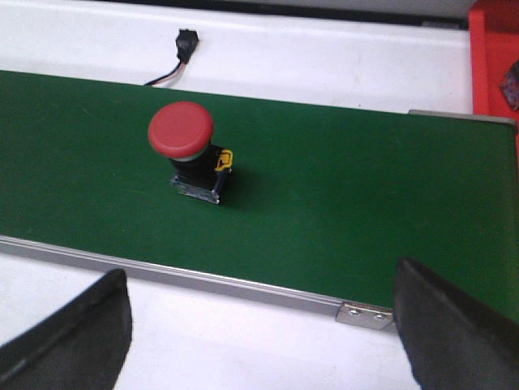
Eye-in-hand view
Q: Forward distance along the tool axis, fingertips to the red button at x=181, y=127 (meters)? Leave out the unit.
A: 0.115
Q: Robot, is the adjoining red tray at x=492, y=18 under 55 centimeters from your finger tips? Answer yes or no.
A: yes
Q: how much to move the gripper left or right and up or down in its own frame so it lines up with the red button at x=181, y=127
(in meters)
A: 0.045 left, then 0.024 up
